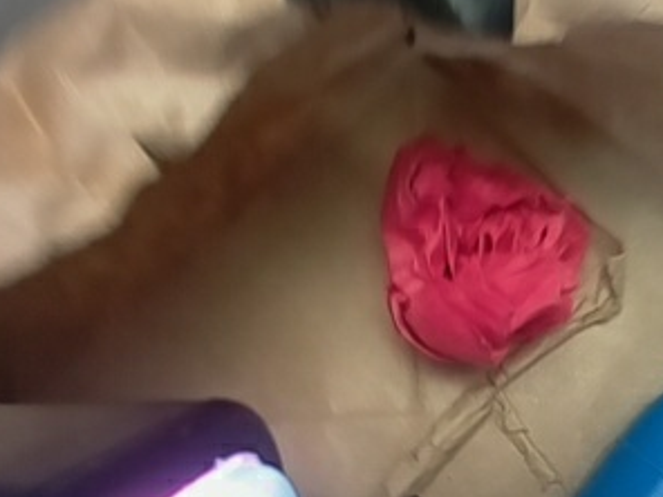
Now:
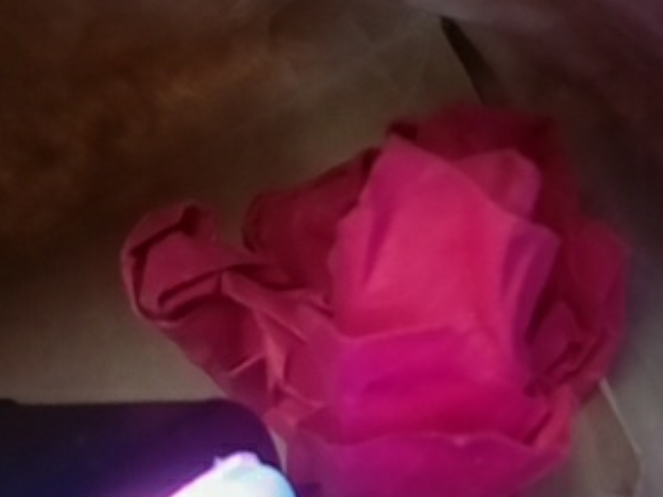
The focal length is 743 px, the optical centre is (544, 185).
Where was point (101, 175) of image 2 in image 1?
[233, 199]
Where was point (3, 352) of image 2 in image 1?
[214, 324]
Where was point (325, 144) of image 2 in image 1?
[374, 142]
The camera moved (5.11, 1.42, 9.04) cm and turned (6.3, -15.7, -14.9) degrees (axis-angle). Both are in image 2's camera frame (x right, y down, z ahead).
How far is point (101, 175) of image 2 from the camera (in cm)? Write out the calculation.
Same point in image 1: (233, 199)
Lens distortion: too large to triangulate
Depth by eye ≈ 13.3 cm
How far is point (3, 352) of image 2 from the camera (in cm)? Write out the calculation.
Same point in image 1: (214, 324)
Lens distortion: too large to triangulate
Depth by eye ≈ 12.4 cm
